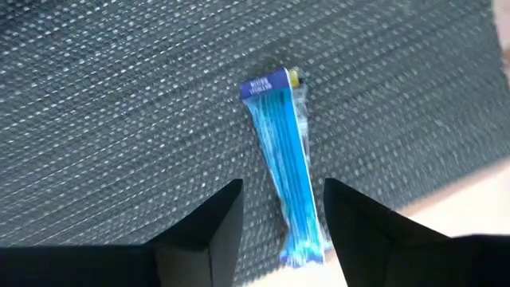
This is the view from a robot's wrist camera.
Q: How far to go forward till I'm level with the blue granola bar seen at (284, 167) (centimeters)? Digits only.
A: 5.1
